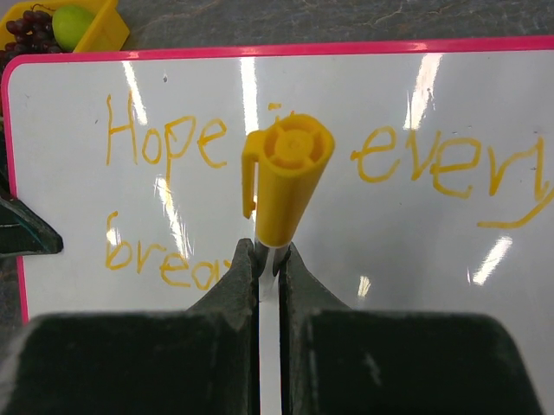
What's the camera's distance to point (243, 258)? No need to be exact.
0.12 m
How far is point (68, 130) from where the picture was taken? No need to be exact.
0.24 m
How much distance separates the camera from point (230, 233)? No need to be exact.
0.21 m
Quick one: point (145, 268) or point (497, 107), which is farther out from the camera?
Point (145, 268)
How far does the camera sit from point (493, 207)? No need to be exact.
0.16 m
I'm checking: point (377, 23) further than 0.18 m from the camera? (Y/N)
Y
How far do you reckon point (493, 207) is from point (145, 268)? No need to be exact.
0.21 m
